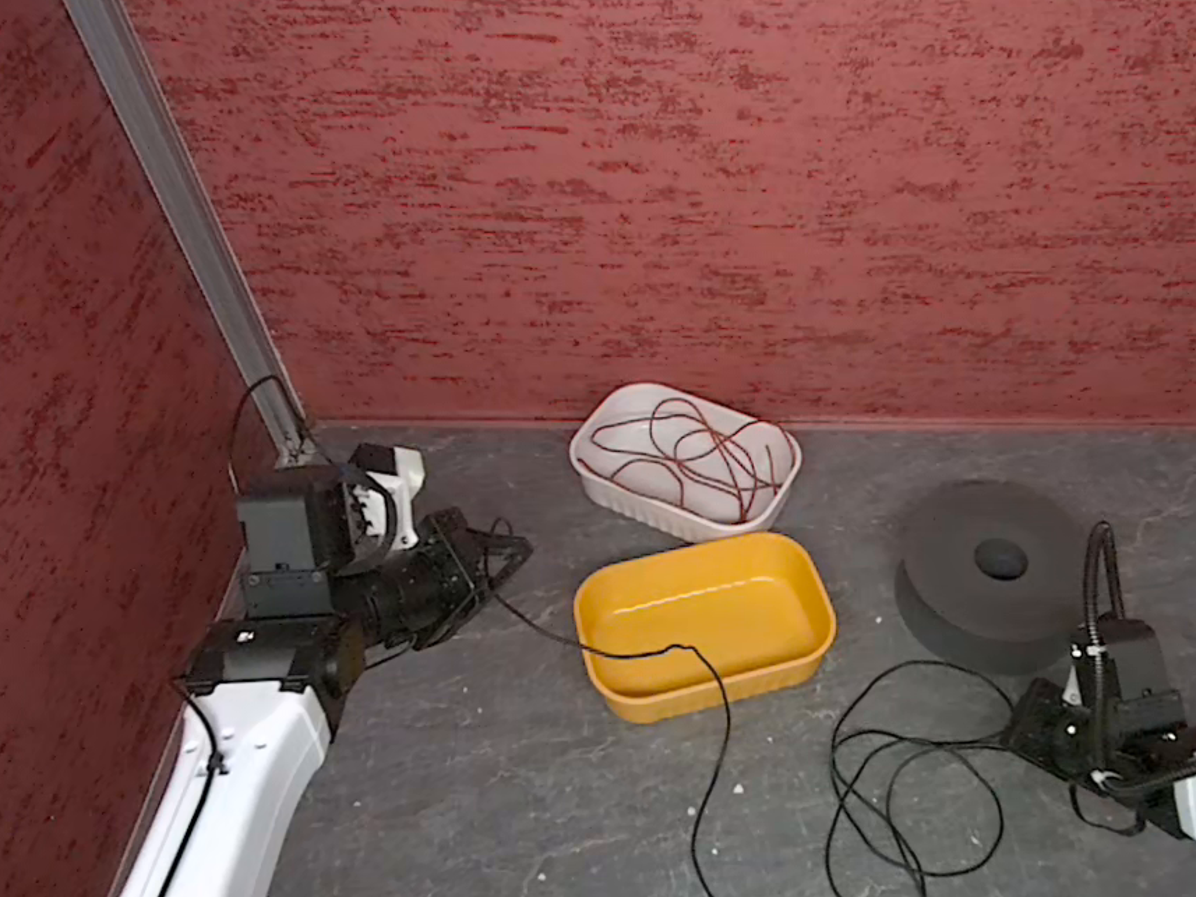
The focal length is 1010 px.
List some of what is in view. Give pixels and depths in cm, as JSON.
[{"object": "yellow plastic tray", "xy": [758, 611], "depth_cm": 106.8}]
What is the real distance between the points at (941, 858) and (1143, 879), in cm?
17.9
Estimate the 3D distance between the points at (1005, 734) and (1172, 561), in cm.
39.1
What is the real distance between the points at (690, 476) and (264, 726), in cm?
71.0
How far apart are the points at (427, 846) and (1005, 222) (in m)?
0.83
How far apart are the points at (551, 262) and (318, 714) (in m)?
0.65
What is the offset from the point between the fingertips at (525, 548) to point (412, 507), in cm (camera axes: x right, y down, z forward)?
-6.6, -3.2, -7.5
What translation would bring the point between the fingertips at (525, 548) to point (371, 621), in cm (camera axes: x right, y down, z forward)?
-7.3, 4.5, -13.7
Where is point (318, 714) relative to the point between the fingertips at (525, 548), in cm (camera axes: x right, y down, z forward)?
-6.6, 8.6, -24.1
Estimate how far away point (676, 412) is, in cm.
118.3
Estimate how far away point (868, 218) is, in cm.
103.4
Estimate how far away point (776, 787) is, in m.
0.95
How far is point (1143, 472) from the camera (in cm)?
120.7
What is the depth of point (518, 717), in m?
1.00
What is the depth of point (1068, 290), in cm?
111.0
